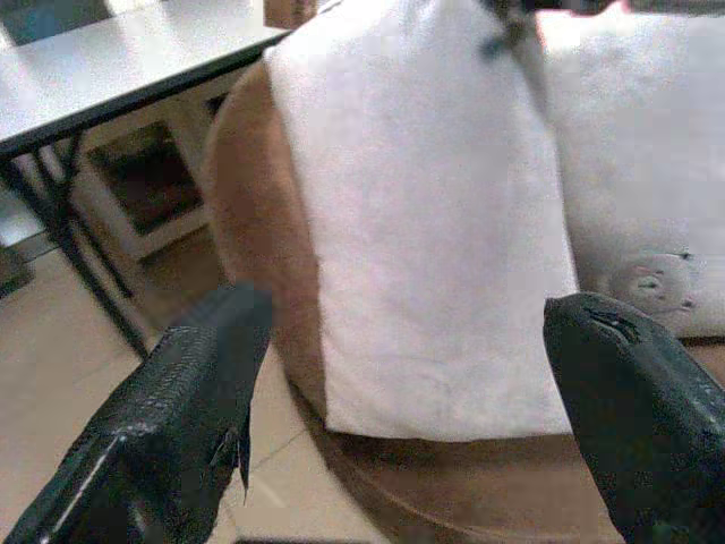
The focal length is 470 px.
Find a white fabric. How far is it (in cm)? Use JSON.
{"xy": [421, 141], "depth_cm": 34.3}
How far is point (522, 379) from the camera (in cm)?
36.5
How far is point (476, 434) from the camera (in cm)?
37.9
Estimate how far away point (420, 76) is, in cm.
33.5
